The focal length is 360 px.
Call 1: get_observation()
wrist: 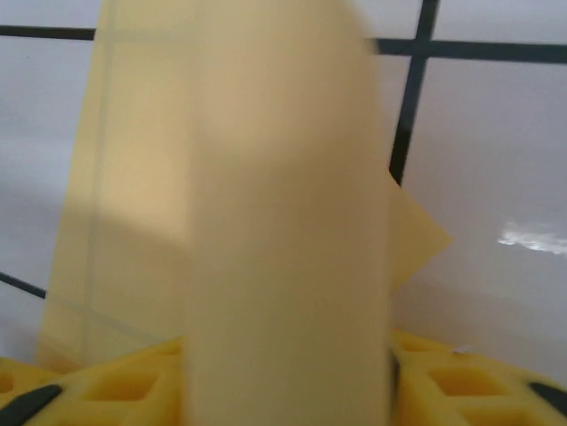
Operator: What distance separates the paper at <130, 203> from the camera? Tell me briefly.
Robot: Its depth is about 4.8 in.
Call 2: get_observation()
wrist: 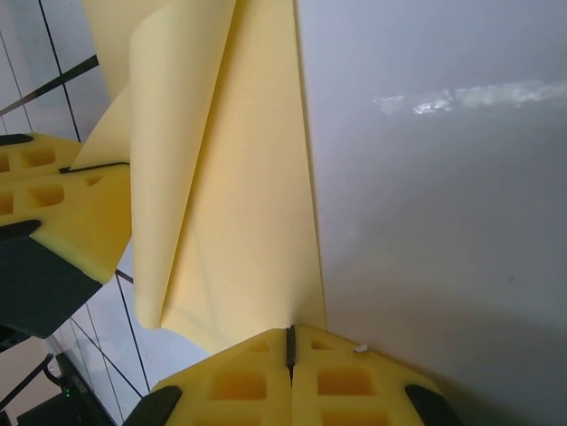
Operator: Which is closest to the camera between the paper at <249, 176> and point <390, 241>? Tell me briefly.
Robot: Going with point <390, 241>.
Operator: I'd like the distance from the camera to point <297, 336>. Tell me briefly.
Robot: It's roughly 3.3 in from the lens.
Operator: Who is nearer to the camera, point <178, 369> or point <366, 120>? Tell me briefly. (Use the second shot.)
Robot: Point <366, 120> is closest.
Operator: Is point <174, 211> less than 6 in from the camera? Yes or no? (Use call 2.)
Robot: yes
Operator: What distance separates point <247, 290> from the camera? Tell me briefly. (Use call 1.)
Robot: It's roughly 2.6 in from the lens.
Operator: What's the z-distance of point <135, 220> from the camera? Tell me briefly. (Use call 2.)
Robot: It's roughly 4.1 in from the lens.
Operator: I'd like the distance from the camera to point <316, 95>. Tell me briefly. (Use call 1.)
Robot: 2.7 in.
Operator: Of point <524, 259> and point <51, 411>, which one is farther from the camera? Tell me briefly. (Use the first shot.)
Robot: It's point <524, 259>.
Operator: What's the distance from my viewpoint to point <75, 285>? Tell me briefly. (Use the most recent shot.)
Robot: It's 4.6 in away.
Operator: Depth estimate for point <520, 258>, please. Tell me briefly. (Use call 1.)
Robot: 3.2 in or so.
